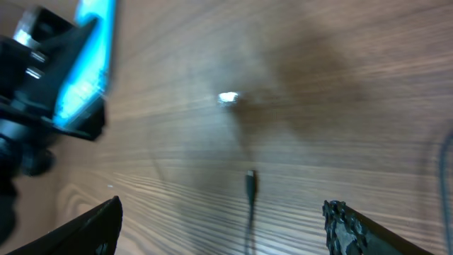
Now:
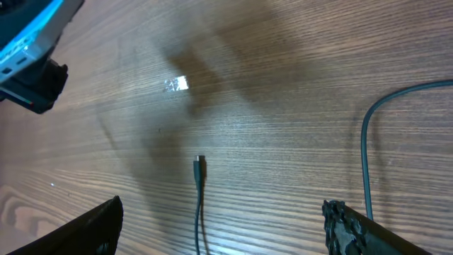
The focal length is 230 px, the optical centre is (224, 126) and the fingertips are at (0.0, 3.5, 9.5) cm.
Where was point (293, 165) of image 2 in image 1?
[354, 187]
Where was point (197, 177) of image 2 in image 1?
[248, 191]
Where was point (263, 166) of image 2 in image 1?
[320, 186]
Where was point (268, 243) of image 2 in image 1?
out of view
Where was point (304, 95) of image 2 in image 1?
[366, 115]
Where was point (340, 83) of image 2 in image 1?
[410, 104]
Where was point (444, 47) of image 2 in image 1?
out of view
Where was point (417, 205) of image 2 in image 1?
out of view
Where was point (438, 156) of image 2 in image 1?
out of view
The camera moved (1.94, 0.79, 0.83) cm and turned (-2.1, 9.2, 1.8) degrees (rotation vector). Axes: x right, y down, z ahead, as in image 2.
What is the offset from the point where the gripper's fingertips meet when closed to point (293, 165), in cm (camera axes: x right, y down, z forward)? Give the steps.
In image 1: (354, 187)
Lens distortion: small
With the camera's turn undone = (354, 187) rotated by (2.1, -9.2, -1.8) degrees = (310, 171)
Shift in x = 310 - 293 = 17 px
Pixels from centre = 310 - 224 = 86 px
Depth = (focal length * move right - pixels from centre * move ahead) / shift = (230 * 1.94 - 86 * 0.83) / 17 = (446.2 - 71.38) / 17 = 374.82 / 17 = 22.0 cm
Right of the camera = (x - centre x) * depth / focal length = (293 - 224) * 22.0 / 230 = 6.6 cm
Down from the camera = (y - centre y) * depth / focal length = (165 - 126) * 22.0 / 230 = 3.7 cm
From the fingertips = (right, down, depth) - fingertips = (6.6, 3.7, 22.0) - (0.0, 3.5, 9.5) = (6.6, 0.2, 12.5) cm
Between the fingers? no
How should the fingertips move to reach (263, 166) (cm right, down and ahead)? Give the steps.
In image 1: (320, 186)
Lens distortion: small
With the camera's turn undone = (320, 186) rotated by (2.1, -9.2, -1.8) degrees = (280, 172)
Shift in x = 280 - 263 = 17 px
Pixels from centre = 280 - 224 = 56 px
Depth = (focal length * move right - pixels from centre * move ahead) / shift = (230 * 1.94 - 56 * 0.83) / 17 = (446.2 - 46.48) / 17 = 399.72 / 17 = 23.5 cm
Right of the camera = (x - centre x) * depth / focal length = (263 - 224) * 23.5 / 230 = 4.0 cm
Down from the camera = (y - centre y) * depth / focal length = (166 - 126) * 23.5 / 230 = 4.1 cm
From the fingertips = (right, down, depth) - fingertips = (4.0, 4.1, 23.5) - (0.0, 3.5, 9.5) = (4.0, 0.6, 14.0) cm
Between the fingers? no
